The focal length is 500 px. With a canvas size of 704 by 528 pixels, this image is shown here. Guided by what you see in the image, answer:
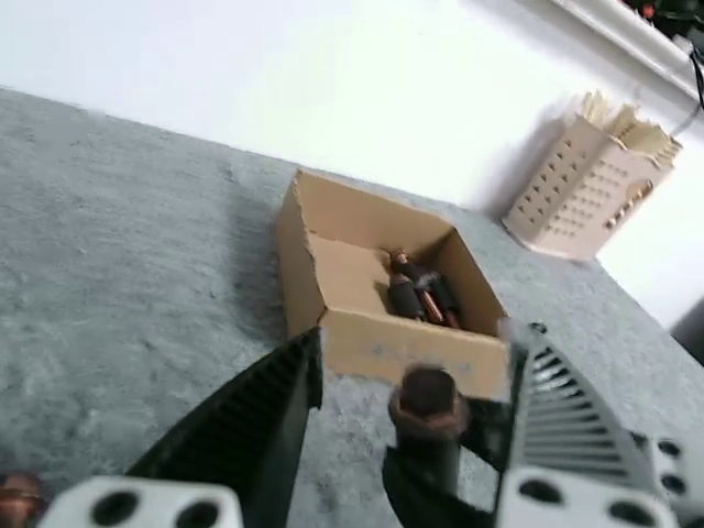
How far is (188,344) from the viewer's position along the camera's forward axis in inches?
10.75

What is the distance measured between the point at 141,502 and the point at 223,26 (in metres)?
0.425

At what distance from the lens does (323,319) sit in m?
0.274

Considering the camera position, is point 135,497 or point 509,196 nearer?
point 135,497

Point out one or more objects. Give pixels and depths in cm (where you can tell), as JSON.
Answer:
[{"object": "box", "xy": [319, 264]}, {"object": "white perforated holder", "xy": [583, 176], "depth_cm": 59.8}]

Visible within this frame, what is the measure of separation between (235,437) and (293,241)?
0.259 metres

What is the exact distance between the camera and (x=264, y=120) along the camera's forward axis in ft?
1.590

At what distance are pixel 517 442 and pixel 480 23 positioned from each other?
1.665ft

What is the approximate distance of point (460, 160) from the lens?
607 millimetres

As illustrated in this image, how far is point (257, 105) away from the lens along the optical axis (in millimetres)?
472

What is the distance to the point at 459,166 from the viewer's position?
24.16 inches

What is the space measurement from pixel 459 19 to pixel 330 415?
407mm

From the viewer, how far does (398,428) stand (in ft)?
0.443

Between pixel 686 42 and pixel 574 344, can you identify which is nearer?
pixel 574 344

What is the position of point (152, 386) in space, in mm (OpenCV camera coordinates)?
(-97, 60, 243)

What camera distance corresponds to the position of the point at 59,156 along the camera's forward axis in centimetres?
35.2

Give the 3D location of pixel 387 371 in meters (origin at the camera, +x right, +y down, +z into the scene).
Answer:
(0.023, 0.067, 0.312)

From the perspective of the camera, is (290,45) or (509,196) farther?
(509,196)
